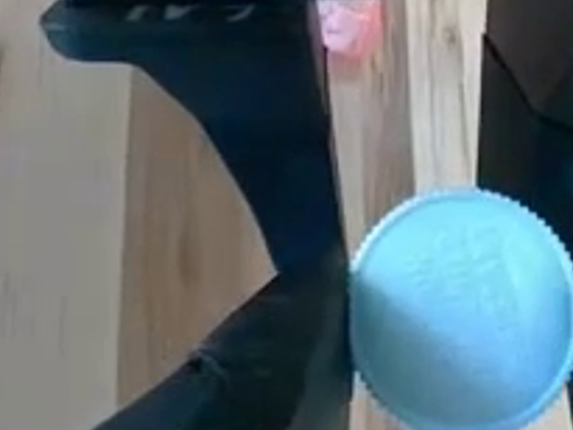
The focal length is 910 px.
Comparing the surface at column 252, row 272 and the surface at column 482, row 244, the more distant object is the surface at column 252, row 272.
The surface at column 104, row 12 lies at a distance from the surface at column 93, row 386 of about 17 cm.
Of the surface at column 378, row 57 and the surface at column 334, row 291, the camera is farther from the surface at column 378, row 57.
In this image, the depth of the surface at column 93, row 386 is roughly 26 cm.
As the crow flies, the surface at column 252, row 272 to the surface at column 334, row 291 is 18 cm.
